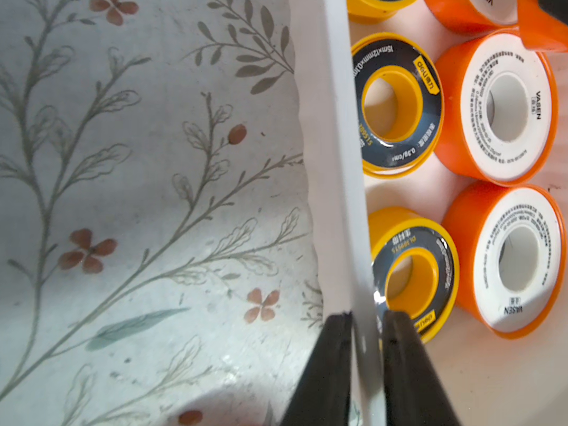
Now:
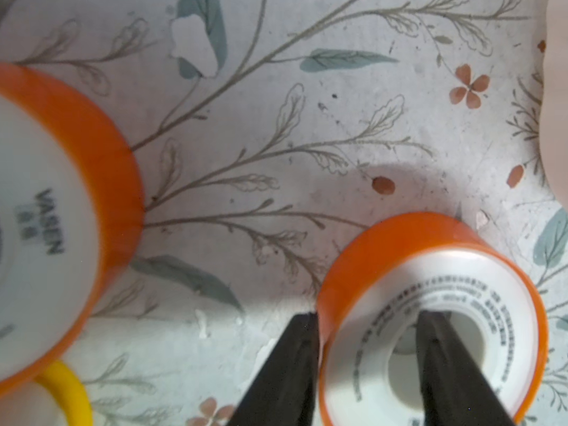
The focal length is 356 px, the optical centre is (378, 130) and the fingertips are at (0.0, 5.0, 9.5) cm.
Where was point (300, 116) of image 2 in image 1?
[92, 391]
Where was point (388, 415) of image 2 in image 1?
out of view
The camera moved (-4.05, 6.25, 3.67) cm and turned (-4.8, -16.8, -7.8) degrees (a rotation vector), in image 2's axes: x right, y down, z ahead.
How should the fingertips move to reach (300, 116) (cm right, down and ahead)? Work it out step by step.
In image 1: (92, 391)
Lens distortion: small, but non-square pixels can throw off triangulation
Depth ≈ 10.8 cm
Right of the camera = (x − centre x) × depth / focal length = (300 − 378) × 10.8 / 356 = -2.4 cm
Down from the camera = (y − centre y) × depth / focal length = (116 − 130) × 10.8 / 356 = -0.4 cm
From the fingertips = (right, down, depth) − fingertips = (-2.4, -0.4, 10.8) − (0.0, 5.0, 9.5) = (-2.4, -5.4, 1.3) cm
If I closed now, would that point be between the fingertips? no
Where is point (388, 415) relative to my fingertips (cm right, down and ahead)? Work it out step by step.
In image 1: out of view, so can't triangulate
Depth ≈ 9.7 cm
Right of the camera ≈ 0.3 cm
Down from the camera ≈ 7.3 cm
From the fingertips = (right, down, depth) − fingertips = (0.3, 7.3, 9.7) − (0.0, 5.0, 9.5) = (0.3, 2.3, 0.2) cm
If I closed now, would that point be between the fingertips? no
